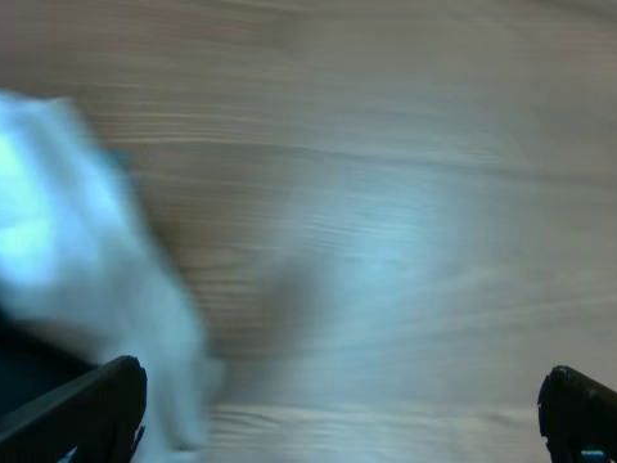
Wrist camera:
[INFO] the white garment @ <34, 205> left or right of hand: Left.
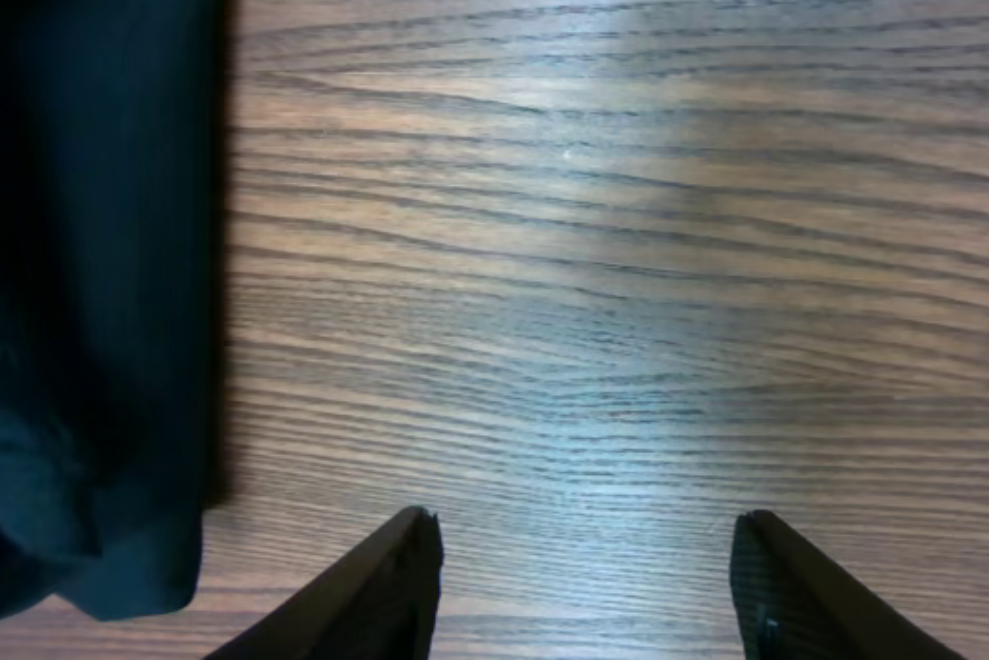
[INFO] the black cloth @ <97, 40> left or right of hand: Left.
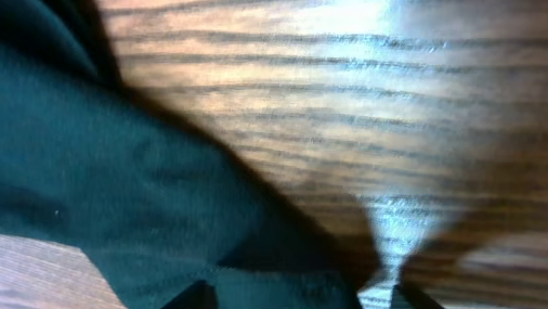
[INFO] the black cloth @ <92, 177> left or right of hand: Left.
